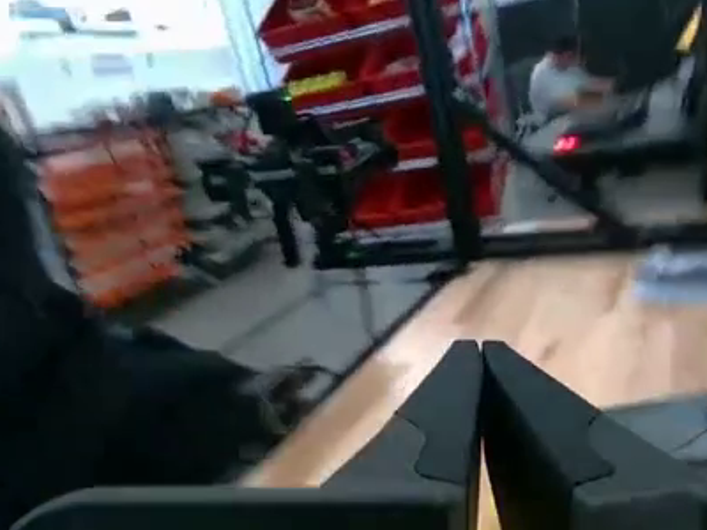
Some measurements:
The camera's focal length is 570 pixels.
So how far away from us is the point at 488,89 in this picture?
271.8 cm.
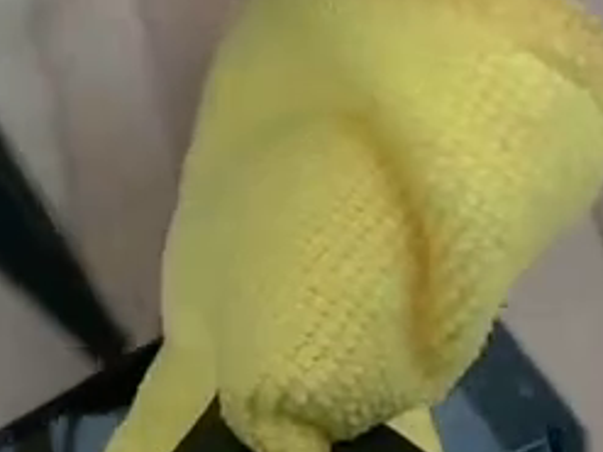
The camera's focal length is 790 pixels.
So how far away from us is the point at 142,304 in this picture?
18.1 cm.
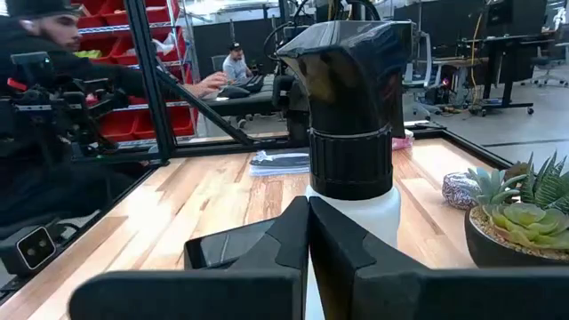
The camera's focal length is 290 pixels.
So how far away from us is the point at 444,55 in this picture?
414.1 cm.
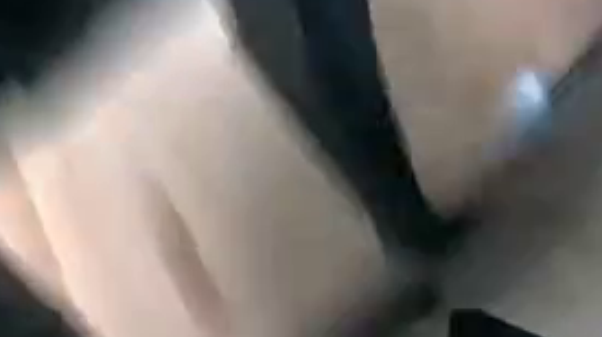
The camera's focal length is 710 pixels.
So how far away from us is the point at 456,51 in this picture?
17.5 cm.
